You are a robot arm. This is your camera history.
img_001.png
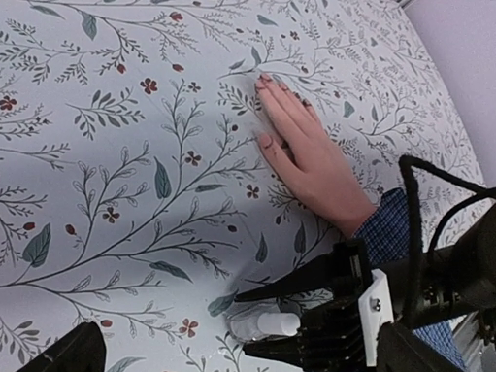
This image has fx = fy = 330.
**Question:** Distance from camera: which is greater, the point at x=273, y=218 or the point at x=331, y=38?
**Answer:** point at x=331, y=38

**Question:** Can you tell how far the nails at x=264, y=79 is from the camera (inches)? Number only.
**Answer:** 12.9

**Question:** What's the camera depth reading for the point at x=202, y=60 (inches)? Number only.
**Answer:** 12.7

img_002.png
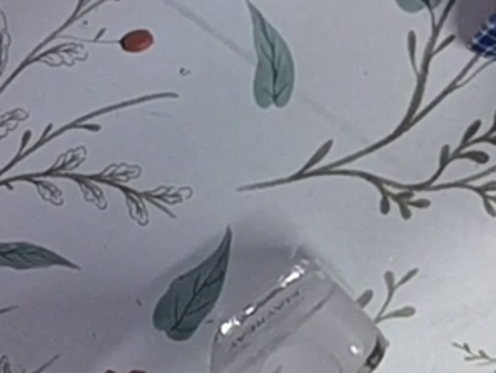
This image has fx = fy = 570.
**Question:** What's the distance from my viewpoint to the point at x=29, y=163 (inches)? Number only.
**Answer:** 5.4

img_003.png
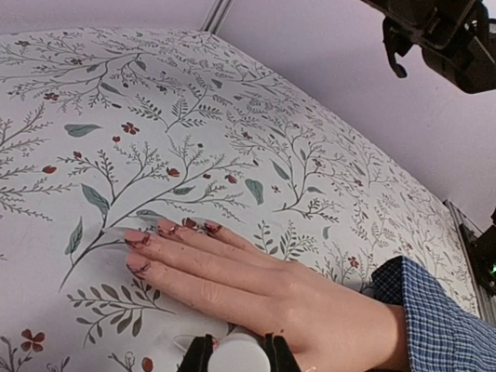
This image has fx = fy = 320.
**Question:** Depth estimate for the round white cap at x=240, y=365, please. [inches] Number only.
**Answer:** 2.8

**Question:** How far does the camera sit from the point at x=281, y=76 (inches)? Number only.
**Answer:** 29.1

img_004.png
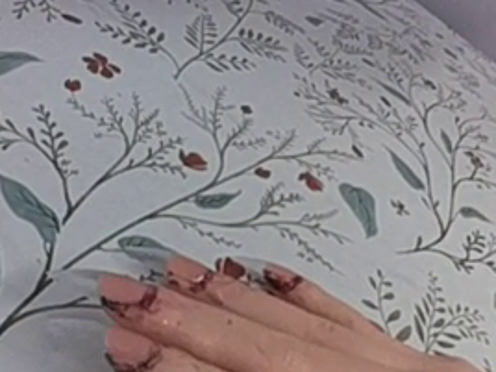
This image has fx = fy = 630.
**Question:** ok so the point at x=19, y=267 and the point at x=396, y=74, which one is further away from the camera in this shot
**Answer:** point at x=396, y=74

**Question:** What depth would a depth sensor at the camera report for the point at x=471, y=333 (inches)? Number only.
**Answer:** 9.4

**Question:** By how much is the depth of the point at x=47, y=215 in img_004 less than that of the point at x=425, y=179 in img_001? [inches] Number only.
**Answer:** 11.6

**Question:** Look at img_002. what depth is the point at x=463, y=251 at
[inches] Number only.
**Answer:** 5.6

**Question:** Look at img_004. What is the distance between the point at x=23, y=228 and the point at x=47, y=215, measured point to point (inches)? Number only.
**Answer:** 0.4

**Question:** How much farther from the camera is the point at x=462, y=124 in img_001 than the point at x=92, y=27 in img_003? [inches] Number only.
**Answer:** 10.1

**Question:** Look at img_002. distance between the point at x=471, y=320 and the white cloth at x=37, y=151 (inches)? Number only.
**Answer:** 4.8

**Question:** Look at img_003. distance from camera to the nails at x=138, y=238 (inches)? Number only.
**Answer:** 6.2

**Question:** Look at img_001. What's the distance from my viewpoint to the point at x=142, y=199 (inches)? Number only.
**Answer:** 9.8

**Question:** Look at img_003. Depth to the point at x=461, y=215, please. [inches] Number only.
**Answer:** 25.8

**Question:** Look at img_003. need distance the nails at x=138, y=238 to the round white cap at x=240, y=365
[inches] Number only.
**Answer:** 4.1

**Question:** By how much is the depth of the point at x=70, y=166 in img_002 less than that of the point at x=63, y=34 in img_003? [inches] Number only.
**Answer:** 8.0

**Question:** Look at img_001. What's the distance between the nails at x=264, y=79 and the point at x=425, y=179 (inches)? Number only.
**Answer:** 12.5

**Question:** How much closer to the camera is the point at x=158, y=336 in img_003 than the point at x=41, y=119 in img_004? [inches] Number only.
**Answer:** 2.6

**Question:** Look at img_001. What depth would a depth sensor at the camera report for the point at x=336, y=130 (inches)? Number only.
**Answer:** 15.5

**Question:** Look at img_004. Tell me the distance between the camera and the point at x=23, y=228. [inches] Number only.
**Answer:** 6.8

